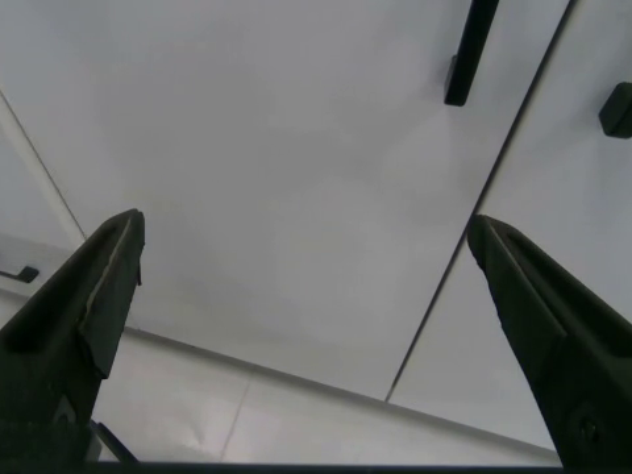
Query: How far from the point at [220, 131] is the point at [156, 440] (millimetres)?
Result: 563 millimeters
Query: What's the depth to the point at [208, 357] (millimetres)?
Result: 751 millimeters
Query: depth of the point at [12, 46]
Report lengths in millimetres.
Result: 319 millimeters
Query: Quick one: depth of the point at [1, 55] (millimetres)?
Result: 327 millimeters
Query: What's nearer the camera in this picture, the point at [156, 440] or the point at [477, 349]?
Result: the point at [477, 349]
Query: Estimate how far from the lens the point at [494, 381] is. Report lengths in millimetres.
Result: 477 millimeters
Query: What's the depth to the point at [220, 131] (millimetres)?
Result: 319 millimeters
